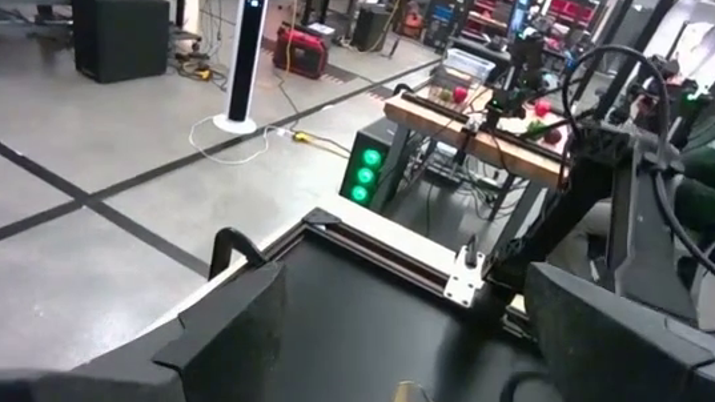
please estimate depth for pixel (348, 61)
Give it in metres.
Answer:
5.6
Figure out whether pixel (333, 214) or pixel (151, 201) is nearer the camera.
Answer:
pixel (333, 214)
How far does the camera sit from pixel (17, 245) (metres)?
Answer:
1.7
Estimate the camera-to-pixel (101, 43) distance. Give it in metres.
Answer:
3.1
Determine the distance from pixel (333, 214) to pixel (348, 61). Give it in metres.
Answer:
5.0
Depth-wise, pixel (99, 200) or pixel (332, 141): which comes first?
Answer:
pixel (99, 200)
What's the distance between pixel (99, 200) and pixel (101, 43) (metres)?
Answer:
1.5
